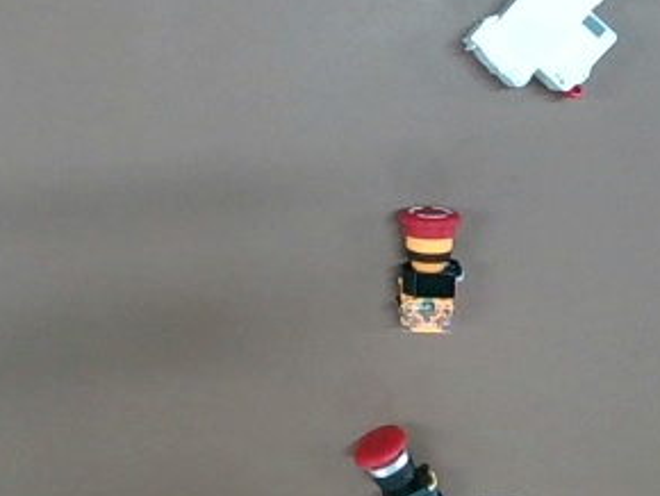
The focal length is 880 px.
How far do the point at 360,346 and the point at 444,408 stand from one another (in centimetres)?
7.1

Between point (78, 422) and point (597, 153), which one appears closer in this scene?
point (597, 153)

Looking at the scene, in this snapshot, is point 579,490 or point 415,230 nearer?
point 415,230

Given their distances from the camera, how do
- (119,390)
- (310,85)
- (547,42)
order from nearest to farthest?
(547,42) → (310,85) → (119,390)

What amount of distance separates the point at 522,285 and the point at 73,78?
0.324 m

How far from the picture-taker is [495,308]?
594mm

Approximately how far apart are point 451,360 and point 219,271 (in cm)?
16.6

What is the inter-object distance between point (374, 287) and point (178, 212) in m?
0.139

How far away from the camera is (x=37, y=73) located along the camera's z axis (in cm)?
56.2

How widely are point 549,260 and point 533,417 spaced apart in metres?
0.108

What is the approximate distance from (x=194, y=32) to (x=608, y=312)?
32.7 cm

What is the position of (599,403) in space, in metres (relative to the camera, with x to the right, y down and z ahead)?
(0.179, 0.103, 0.607)

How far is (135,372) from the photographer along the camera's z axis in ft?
1.978

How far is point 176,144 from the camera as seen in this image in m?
0.572

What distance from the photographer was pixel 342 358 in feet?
1.971

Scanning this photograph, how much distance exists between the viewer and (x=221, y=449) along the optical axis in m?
0.614

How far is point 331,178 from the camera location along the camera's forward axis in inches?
22.71

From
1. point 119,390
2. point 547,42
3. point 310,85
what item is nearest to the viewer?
point 547,42

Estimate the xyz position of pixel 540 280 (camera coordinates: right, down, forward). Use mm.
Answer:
(137, 21, 590)

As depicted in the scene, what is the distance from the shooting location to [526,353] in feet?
1.970

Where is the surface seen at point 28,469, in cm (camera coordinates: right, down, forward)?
(-21.3, 15.6, 61.7)

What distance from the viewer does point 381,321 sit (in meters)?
0.596

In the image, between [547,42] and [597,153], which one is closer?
[547,42]
